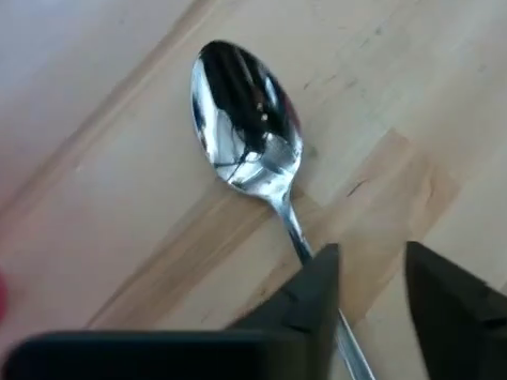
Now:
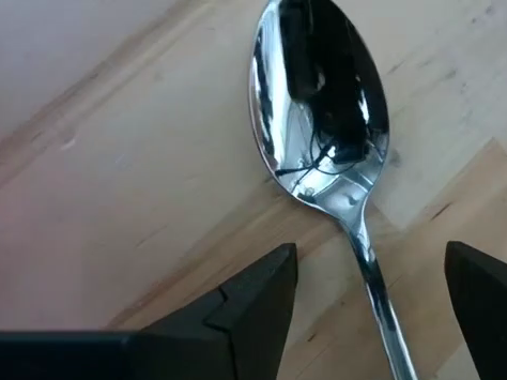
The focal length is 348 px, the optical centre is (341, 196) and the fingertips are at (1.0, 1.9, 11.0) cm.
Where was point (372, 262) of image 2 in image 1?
[301, 232]
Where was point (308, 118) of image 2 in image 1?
[231, 124]
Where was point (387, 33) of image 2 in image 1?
[299, 60]
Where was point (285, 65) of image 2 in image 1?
[210, 93]
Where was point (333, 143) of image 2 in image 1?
[254, 143]
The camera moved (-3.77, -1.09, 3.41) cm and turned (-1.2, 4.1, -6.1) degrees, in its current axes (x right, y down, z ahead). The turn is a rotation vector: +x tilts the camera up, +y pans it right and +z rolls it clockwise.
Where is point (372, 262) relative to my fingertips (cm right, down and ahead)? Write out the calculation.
Match in image 1: (301, 232)
Lens distortion: small
Without the rotation = (301, 232) rotated by (1.2, -4.1, 6.1) degrees = (272, 219)
Shift in x = 272 - 372 = -100 px
Pixels from centre = 272 - 341 = -69 px
Depth = (focal length * move right - pixels from centre * move ahead) / shift = (348 * (-3.77) - (-69) * 3.41) / (-100) = (-1311.96 - (-235.29)) / (-100) = -1076.67 / (-100) = 10.8 cm
Right of the camera = (x - centre x) * depth / focal length = (372 - 341) * 10.8 / 348 = 1.0 cm
Down from the camera = (y - centre y) * depth / focal length = (262 - 196) * 10.8 / 348 = 2.0 cm
Offset = (right, down, depth) - fingertips = (1.0, 2.0, 10.8) - (1.0, 1.9, 11.0) = (0.0, 0.1, -0.2) cm
Between the fingers? yes
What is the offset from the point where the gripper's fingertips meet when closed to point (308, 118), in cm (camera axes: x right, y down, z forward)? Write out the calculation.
Match in image 1: (231, 124)
Lens distortion: small
Without the rotation = (231, 124) rotated by (1.2, -4.1, 6.1) degrees = (211, 101)
Shift in x = 211 - 308 = -97 px
Pixels from centre = 211 - 341 = -130 px
Depth = (focal length * move right - pixels from centre * move ahead) / shift = (348 * (-3.77) - (-130) * 3.41) / (-97) = (-1311.96 - (-443.3)) / (-97) = -868.66 / (-97) = 9.0 cm
Right of the camera = (x - centre x) * depth / focal length = (308 - 341) * 9.0 / 348 = -0.9 cm
Down from the camera = (y - centre y) * depth / focal length = (118 - 196) * 9.0 / 348 = -2.0 cm
Offset = (right, down, depth) - fingertips = (-0.9, -2.0, 9.0) - (1.0, 1.9, 11.0) = (-1.9, -3.9, -2.0) cm
Between the fingers? no
